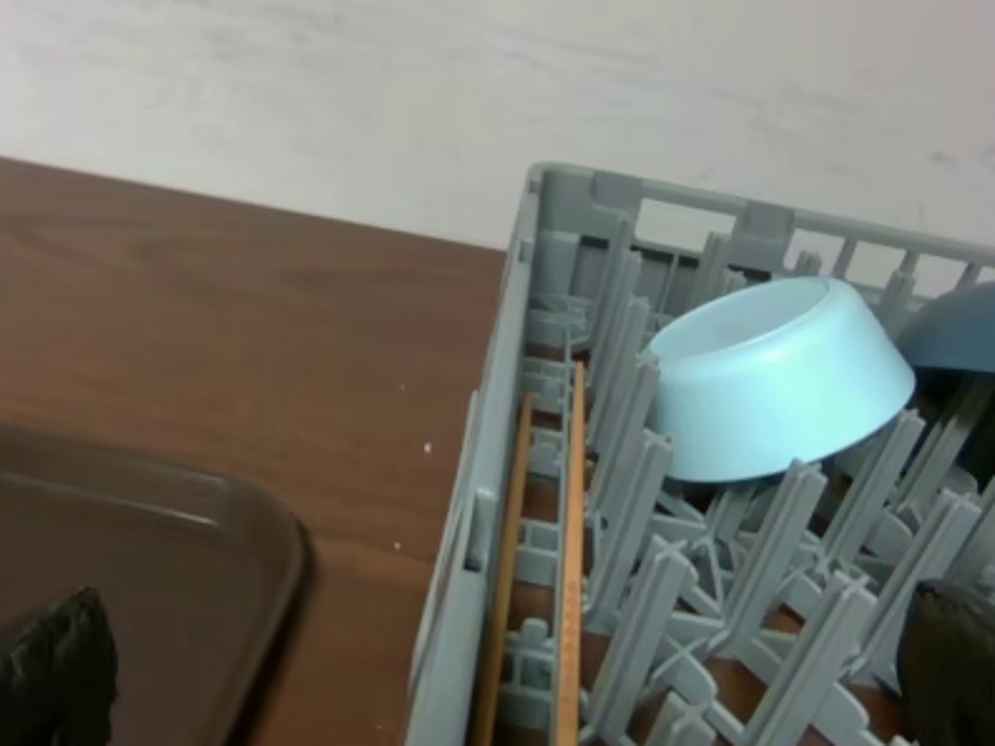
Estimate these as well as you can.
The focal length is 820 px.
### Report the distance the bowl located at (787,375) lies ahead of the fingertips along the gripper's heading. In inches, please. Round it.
Roughly 8 inches

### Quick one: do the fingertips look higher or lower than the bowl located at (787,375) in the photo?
Lower

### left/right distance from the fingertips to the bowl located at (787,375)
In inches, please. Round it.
Right by 4 inches

